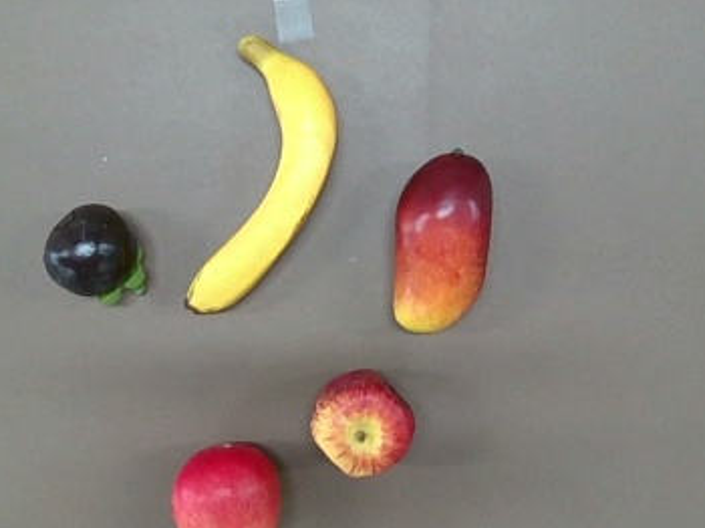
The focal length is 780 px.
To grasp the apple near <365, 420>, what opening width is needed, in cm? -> Approximately 6.8cm.
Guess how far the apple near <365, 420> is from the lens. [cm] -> Maybe 51.4cm.
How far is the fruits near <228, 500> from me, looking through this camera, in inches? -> I'd estimate 20.6in.
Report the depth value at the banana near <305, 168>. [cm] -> It's about 50.8cm away.
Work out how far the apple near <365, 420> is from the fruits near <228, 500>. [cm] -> My estimate is 10.7cm.
